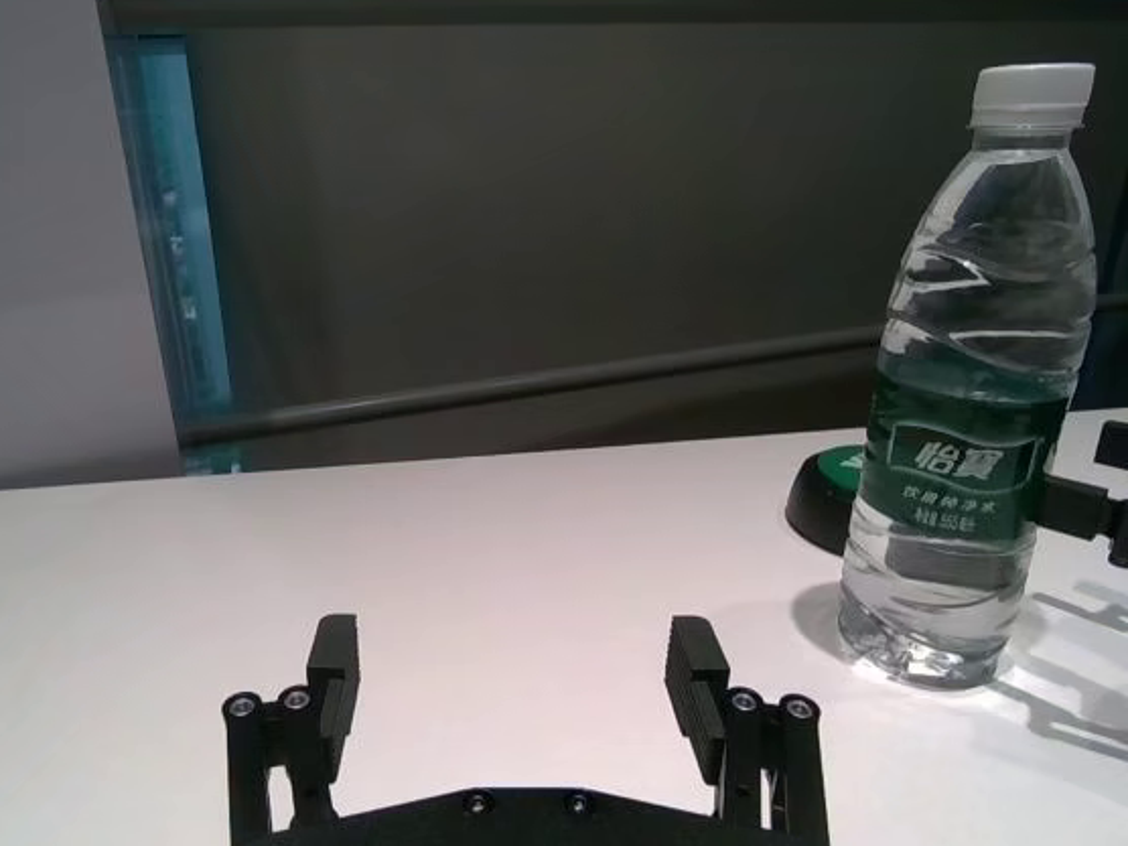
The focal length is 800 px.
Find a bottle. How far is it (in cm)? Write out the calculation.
Position in the image: (966, 406)
Edges: (898, 681), (1052, 65)
Span in the image = √((1052 - 898)² + (681 - 65)²) = 635 px
Physical span ≈ 23.0 cm
Depth = focal length · physical span / span in the image = 800 · 23.0 / 635 = 29.0 cm
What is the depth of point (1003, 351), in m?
0.266
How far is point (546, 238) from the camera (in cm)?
97.2
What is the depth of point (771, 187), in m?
1.022
